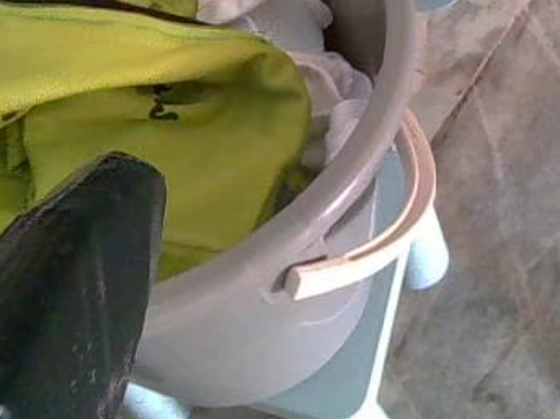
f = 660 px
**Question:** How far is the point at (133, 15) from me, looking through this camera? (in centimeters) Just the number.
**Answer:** 31.6

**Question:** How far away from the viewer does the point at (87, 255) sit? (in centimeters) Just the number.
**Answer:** 7.7

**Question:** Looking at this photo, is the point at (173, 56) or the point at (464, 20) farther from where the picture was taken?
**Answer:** point at (464, 20)

